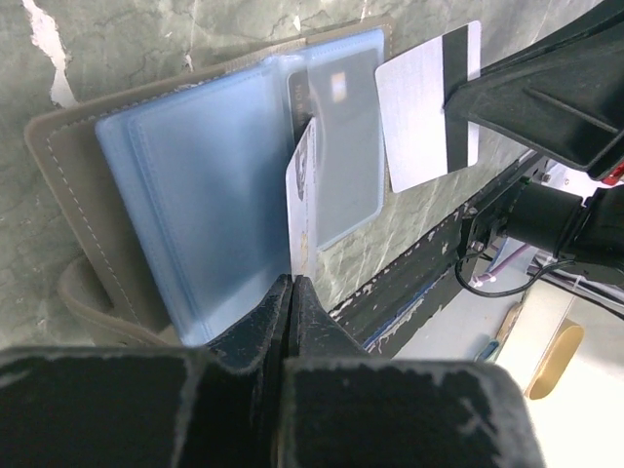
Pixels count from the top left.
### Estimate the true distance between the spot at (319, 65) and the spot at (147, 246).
About 0.091 meters.

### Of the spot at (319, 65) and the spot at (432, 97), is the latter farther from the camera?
Yep.

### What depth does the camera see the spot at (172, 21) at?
About 0.111 meters from the camera.

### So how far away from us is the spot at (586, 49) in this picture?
The camera is 0.167 meters from the spot at (586, 49).

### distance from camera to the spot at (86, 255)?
Estimated at 0.119 meters.

